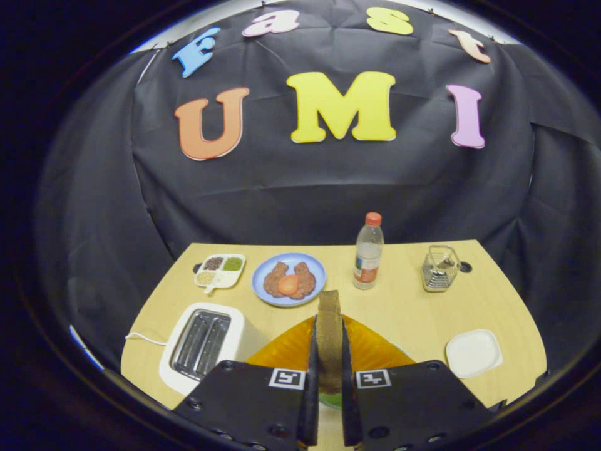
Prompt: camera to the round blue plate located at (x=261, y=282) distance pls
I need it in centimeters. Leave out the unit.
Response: 52.8

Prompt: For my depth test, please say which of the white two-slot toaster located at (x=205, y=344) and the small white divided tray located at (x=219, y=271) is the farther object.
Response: small white divided tray

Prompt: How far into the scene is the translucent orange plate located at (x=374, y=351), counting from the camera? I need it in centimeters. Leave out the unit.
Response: 8.1

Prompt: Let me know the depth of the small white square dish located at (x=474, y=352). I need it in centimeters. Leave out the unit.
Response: 21.0

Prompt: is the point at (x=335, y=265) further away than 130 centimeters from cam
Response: no

